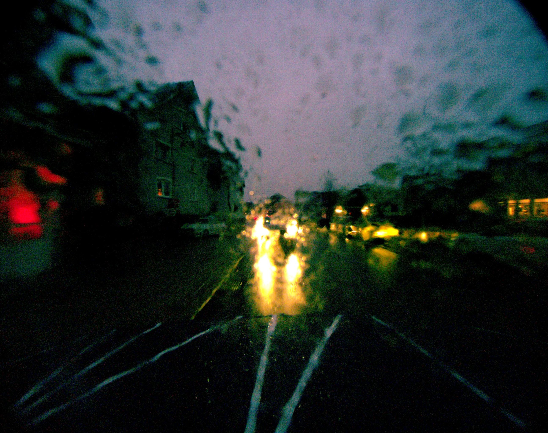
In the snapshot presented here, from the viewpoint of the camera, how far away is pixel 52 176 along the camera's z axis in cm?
508

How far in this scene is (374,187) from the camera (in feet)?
132

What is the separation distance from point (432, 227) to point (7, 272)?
1757 cm

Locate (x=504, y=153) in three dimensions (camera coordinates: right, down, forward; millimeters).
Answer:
(25589, -7267, 21417)

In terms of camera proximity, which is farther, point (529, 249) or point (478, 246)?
point (478, 246)

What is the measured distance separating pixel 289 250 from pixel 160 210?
832 centimetres

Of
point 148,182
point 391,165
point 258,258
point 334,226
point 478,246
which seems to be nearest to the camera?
point 478,246

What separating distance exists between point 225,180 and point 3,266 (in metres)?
20.3

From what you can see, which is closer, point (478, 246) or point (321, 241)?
point (478, 246)

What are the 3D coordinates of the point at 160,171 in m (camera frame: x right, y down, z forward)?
(-7.07, -2.91, 11.94)

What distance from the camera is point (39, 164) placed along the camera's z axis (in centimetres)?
481

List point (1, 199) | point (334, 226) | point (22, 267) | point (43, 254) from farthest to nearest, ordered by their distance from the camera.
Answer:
1. point (334, 226)
2. point (43, 254)
3. point (22, 267)
4. point (1, 199)

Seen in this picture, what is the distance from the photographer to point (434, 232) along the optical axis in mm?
11742

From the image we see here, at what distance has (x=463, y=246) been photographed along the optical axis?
5.89m

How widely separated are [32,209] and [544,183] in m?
33.4

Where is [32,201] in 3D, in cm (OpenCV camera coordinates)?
(-606, -43, 480)

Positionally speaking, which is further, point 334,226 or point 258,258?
point 334,226

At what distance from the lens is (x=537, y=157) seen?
1806 cm

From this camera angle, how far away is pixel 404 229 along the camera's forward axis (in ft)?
48.6

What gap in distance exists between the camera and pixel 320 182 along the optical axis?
22.4m

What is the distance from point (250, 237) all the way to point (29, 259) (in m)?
11.6

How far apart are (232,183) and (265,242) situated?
16197 mm

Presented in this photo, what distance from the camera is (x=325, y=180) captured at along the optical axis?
73.6 feet
